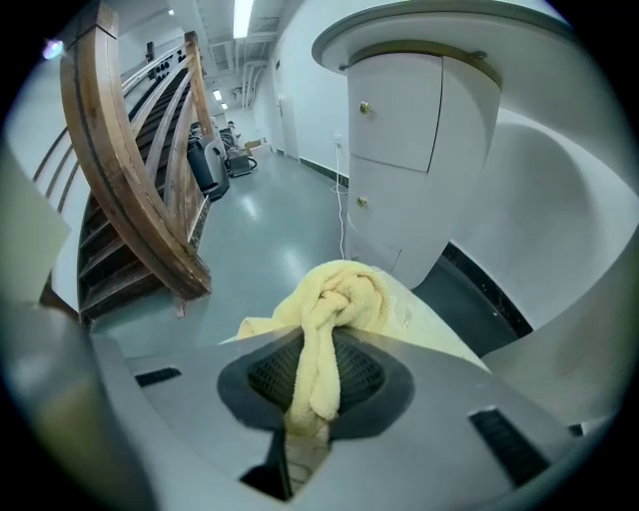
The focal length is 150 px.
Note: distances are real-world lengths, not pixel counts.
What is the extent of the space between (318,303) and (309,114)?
86.82 inches

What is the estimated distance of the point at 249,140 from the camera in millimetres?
4153

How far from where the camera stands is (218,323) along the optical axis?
51.8 centimetres

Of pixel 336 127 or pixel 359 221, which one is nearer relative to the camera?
pixel 359 221

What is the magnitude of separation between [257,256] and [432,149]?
2.717ft

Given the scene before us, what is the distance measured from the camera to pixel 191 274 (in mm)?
517

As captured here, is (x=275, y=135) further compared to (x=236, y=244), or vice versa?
(x=275, y=135)

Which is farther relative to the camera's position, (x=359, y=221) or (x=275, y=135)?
(x=275, y=135)

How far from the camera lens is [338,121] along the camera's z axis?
1.068 m

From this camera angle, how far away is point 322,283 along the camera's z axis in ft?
0.327

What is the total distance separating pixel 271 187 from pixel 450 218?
1.656 metres

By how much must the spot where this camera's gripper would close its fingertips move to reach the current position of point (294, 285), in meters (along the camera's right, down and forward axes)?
(-0.102, 0.090, 0.536)

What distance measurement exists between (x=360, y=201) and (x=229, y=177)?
2548mm

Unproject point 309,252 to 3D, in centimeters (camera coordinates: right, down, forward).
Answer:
(-5.2, -0.8, 78.6)

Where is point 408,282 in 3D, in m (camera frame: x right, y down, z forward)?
(0.335, 0.110, 0.504)

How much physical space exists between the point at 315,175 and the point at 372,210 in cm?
161.1

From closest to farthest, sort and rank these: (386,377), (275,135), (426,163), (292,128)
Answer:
(386,377), (426,163), (292,128), (275,135)

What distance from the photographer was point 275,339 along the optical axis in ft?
0.260

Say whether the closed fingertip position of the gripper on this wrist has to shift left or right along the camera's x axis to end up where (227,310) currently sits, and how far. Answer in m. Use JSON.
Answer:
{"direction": "left", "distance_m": 0.387}

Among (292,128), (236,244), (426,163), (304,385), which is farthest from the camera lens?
(292,128)

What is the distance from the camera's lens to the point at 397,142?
0.228 metres

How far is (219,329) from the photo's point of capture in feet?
1.639

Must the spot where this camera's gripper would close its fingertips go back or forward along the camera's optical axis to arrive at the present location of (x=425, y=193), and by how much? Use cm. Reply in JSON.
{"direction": "forward", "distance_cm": 15.7}

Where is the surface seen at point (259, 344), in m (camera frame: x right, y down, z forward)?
(-0.033, 0.050, 0.071)

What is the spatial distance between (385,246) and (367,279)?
350 mm

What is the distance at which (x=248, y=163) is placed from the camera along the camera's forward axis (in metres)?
2.008

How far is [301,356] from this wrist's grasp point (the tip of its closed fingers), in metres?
0.025
